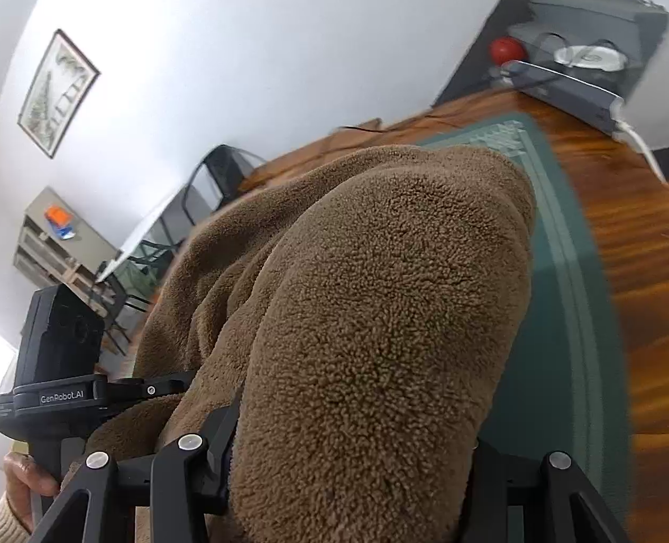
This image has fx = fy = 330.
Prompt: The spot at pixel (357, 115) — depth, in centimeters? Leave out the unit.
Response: 181.7

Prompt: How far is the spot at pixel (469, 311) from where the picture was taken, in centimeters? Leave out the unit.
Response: 7.7

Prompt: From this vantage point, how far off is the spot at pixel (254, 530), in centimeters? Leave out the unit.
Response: 5.7

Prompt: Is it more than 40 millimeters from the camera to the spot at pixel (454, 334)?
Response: Yes

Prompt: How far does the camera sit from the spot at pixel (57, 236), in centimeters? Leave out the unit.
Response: 242.7

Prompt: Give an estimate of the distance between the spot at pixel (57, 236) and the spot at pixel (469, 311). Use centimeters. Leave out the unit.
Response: 369.0

